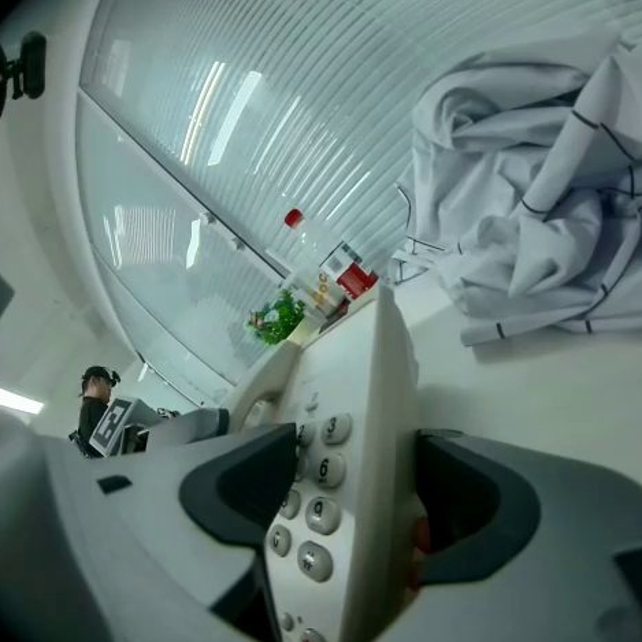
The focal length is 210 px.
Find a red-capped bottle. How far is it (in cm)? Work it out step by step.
Location: (334, 258)
Edge pixels: (316, 264), (340, 239)
Size in pixels = √((340 − 316)² + (264 − 239)²) = 35 px
Actual size ≈ 5.7 cm
Depth = focal length × actual size ÷ size in pixels = 210 × 5.7 ÷ 35 = 34.2 cm
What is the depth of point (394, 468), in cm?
7.1
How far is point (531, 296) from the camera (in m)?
0.104
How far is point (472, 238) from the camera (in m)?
0.123
